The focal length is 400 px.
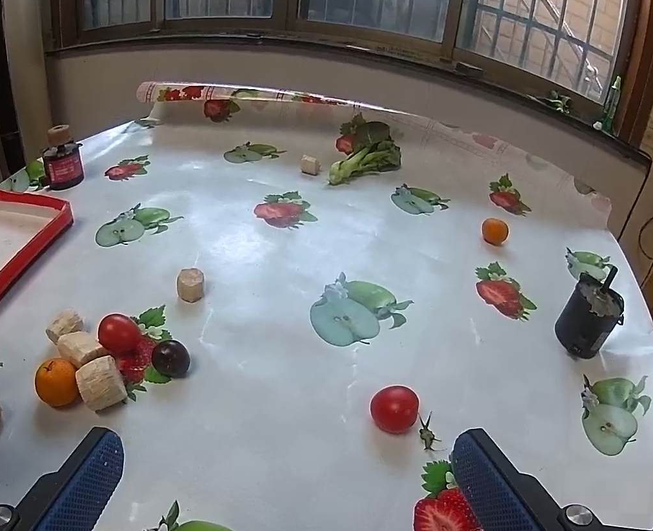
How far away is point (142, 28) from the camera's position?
153.7cm

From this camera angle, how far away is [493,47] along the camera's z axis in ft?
4.04

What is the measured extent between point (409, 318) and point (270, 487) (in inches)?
7.77

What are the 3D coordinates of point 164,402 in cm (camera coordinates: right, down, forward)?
(-11.2, 9.4, 24.9)

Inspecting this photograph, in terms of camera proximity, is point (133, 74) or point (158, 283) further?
point (133, 74)

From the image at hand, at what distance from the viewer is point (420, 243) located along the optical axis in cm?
45.7

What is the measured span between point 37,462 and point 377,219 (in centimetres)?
43.2

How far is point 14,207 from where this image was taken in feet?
1.32

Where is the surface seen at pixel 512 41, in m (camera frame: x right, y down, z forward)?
(0.703, -0.849, 1.199)

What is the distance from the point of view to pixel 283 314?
13.10 inches

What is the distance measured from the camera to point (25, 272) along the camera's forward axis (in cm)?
33.2

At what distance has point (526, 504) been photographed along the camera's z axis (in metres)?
0.07

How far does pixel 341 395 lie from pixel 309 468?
63 millimetres

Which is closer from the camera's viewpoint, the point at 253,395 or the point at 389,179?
the point at 253,395

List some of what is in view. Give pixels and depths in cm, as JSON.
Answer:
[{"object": "red tomato", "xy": [393, 408], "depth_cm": 24.7}]

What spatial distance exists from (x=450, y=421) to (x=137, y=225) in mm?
380

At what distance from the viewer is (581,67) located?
1.14m

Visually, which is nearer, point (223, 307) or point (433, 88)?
point (223, 307)
